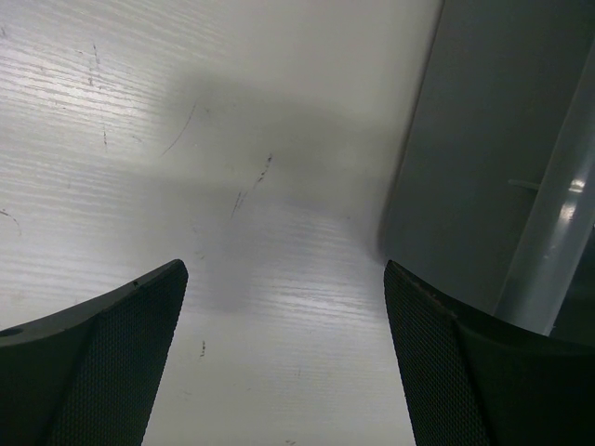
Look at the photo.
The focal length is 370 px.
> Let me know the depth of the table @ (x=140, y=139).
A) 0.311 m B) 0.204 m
B
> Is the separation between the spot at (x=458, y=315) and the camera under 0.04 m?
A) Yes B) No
B
